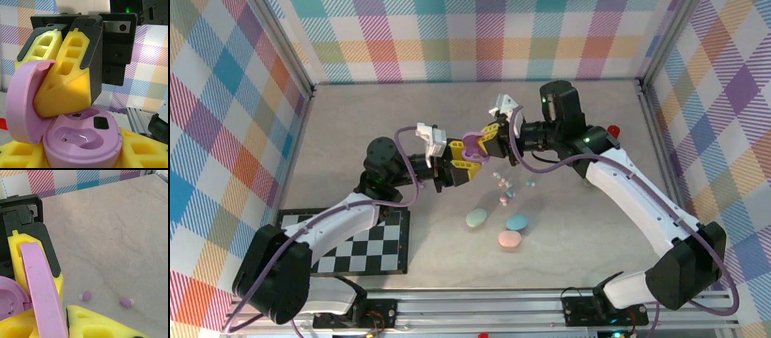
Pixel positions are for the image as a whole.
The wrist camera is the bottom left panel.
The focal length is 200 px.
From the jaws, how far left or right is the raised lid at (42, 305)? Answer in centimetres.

0.6 cm to the left.

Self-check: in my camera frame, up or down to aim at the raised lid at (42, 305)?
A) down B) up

B

